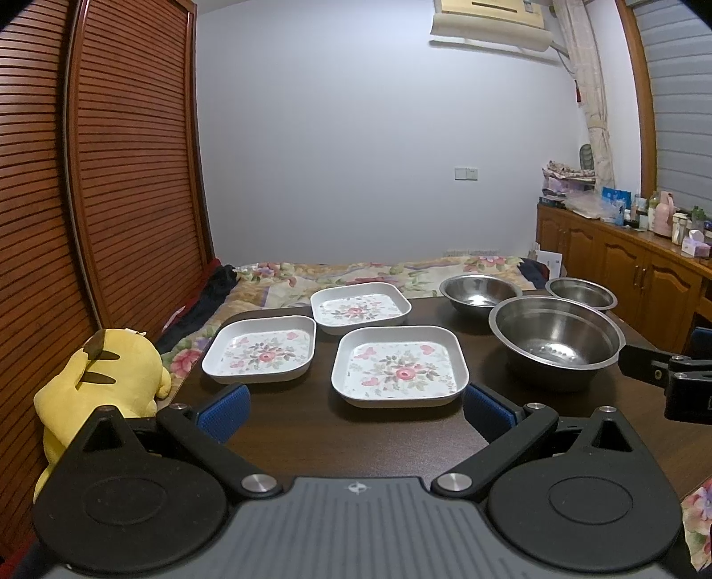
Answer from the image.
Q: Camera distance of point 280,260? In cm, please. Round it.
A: 230 cm
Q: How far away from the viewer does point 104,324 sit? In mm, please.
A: 674 mm
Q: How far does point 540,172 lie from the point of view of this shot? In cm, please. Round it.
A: 200 cm
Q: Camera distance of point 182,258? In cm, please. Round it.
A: 113 cm
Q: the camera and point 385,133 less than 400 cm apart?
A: yes
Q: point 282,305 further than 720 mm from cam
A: yes
